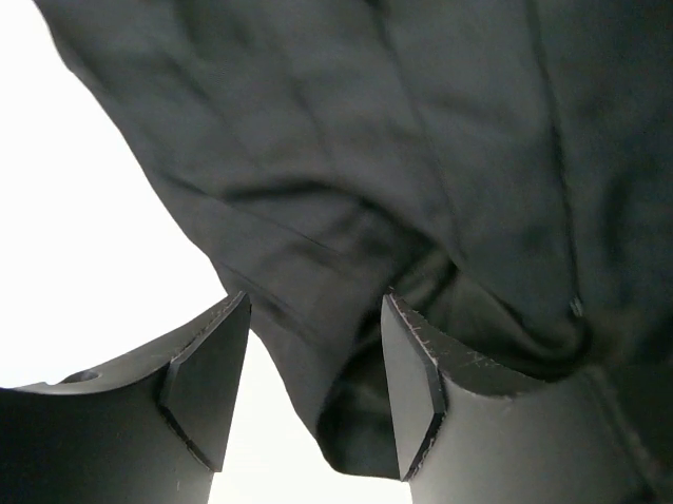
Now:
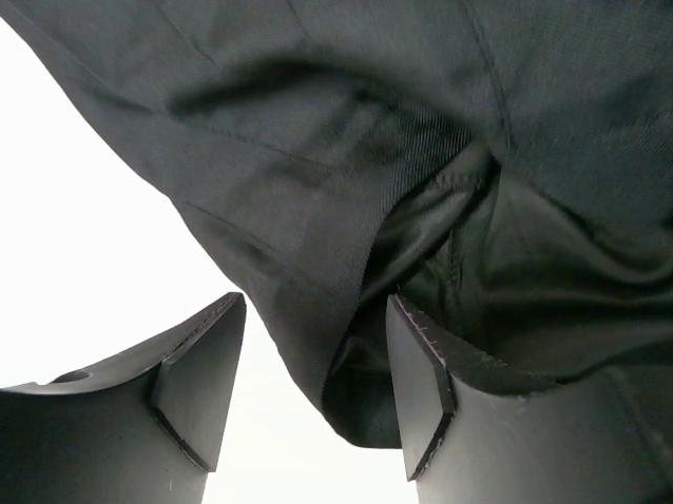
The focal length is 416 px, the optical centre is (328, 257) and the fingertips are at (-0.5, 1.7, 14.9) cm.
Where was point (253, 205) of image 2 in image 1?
[276, 271]
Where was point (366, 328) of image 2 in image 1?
[355, 374]
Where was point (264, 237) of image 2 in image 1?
[282, 297]
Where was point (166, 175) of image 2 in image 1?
[209, 241]
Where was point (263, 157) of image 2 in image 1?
[288, 238]
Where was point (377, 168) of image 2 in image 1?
[372, 258]
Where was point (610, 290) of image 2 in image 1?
[533, 363]
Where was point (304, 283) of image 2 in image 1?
[311, 335]
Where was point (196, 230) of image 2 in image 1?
[228, 285]
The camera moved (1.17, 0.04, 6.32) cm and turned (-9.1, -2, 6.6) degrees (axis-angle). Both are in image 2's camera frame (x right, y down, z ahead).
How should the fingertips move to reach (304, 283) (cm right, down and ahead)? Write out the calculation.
In image 1: (311, 335)
Lens distortion: small
Corrected for the turn = (311, 335) rotated by (9.1, 2, -6.6) degrees = (331, 269)
Disparity in x = 331 − 304 = 27 px
Pixels from centre = 331 − 328 = 3 px
Depth = (focal length × move right − pixels from centre × move ahead) / disparity = (416 × 1.17 − 3 × 6.32) / 27 = (486.72 − 18.96) / 27 = 467.76 / 27 = 17.3 cm
Right of the camera = (x − centre x) × depth / focal length = (304 − 328) × 17.3 / 416 = -1.0 cm
Down from the camera = (y − centre y) × depth / focal length = (283 − 257) × 17.3 / 416 = 1.1 cm
From the fingertips = (right, down, depth) − fingertips = (-1.0, 1.1, 17.3) − (-0.5, 1.7, 14.9) = (-0.5, -0.6, 2.4) cm
Between the fingers? no
